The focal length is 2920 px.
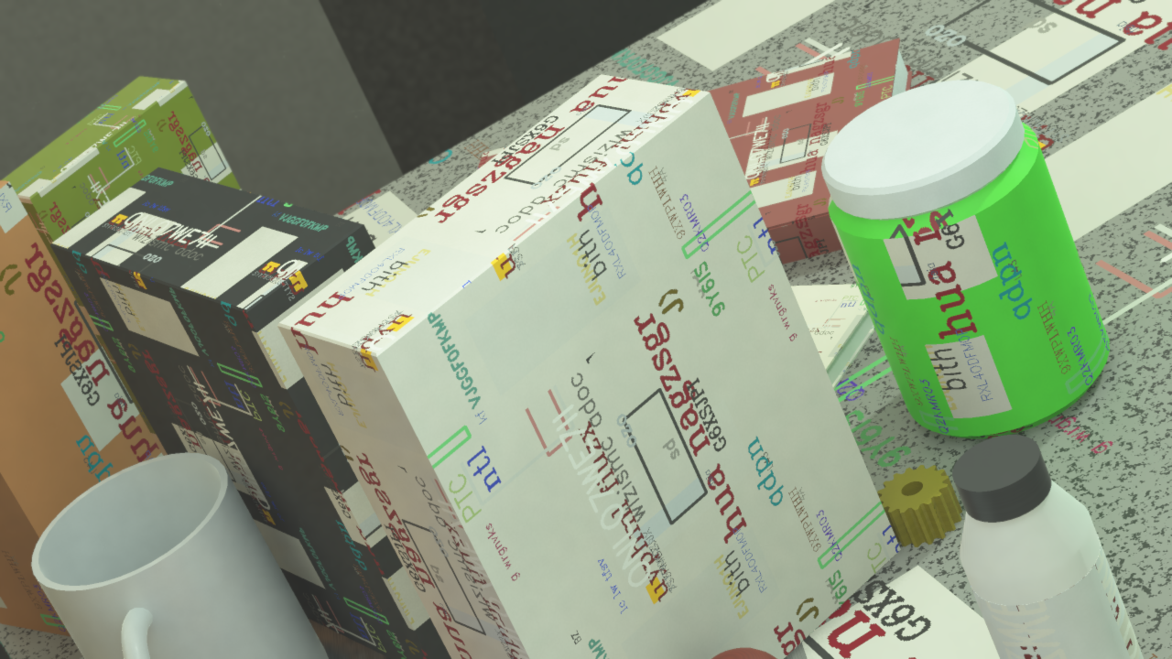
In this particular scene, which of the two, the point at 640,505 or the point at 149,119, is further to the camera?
the point at 149,119

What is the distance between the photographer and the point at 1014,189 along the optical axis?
1109mm

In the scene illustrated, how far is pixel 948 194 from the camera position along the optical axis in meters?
1.102

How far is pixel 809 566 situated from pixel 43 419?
365mm

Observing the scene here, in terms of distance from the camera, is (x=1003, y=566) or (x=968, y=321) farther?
(x=968, y=321)

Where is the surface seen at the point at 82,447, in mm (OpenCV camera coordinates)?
(-221, 52, 1281)

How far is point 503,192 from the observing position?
1.018 meters

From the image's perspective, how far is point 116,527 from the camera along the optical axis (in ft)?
3.972

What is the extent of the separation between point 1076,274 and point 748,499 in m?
0.176

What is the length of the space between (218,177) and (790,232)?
26.6 centimetres

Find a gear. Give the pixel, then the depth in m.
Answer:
(920, 505), 1.112 m

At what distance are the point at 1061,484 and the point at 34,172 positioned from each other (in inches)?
19.23

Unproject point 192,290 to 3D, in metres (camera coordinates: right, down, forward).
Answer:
(-0.150, -0.015, 1.110)

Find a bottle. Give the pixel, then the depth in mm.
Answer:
(1036,559), 955 mm

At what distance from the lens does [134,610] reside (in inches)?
44.59

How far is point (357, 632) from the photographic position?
120.6 cm

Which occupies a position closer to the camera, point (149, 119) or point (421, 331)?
point (421, 331)

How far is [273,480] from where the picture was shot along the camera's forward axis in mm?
1169

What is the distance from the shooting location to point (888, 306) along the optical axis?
1138mm
